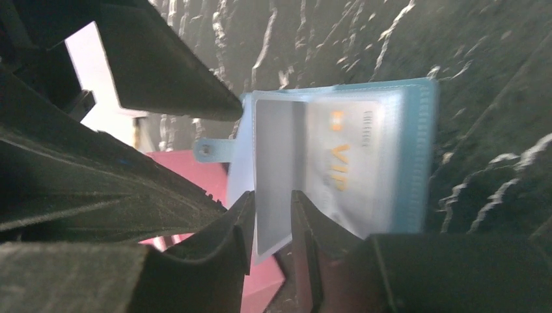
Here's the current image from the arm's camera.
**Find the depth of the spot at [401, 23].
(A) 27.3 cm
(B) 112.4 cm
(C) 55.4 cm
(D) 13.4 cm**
(D) 13.4 cm

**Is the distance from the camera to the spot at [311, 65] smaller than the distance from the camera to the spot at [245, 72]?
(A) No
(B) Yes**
(B) Yes

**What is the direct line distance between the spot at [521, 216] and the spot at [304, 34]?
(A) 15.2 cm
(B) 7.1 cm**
(A) 15.2 cm

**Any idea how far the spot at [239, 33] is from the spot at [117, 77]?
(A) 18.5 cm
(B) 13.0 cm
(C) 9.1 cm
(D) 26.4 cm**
(B) 13.0 cm

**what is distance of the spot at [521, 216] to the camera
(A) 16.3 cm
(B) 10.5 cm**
(B) 10.5 cm

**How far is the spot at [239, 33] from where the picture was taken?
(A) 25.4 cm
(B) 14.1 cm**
(A) 25.4 cm

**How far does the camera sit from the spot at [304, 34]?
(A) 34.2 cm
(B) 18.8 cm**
(B) 18.8 cm

